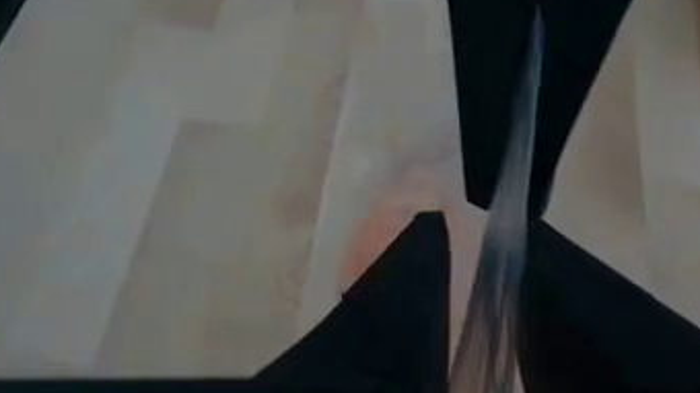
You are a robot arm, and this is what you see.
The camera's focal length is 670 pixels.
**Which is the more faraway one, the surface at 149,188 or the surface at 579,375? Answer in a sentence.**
From the camera's viewpoint, the farther of the surface at 149,188 and the surface at 579,375 is the surface at 149,188.

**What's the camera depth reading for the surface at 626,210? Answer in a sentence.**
Looking through the camera, the surface at 626,210 is about 13.7 inches away.

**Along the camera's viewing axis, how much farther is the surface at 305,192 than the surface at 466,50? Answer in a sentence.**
Depth-wise, the surface at 305,192 exceeds the surface at 466,50 by 10.3 inches.

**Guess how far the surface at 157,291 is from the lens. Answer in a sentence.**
The surface at 157,291 has a depth from the camera of 13.1 inches.

